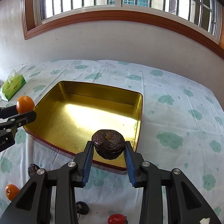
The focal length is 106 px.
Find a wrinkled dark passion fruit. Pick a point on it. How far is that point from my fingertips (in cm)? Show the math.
Where the fingertips would meet: pixel (109, 146), depth ≈ 12.9 cm
Wrinkled dark passion fruit: pixel (108, 144), depth ≈ 10.7 cm
Ahead = object depth − fingertip depth = 10.7 − 12.9 = -2.2 cm
Right of the fingertips ≈ -0.1 cm
Down from the fingertips ≈ -0.9 cm
Straight-line distance = √(ahead² + right² + down²) = √((-2.2)² + (-0.1)² + (-0.9)²) = 2.4 cm
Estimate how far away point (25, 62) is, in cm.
70.1
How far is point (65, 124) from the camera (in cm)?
24.1
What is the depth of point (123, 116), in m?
0.257
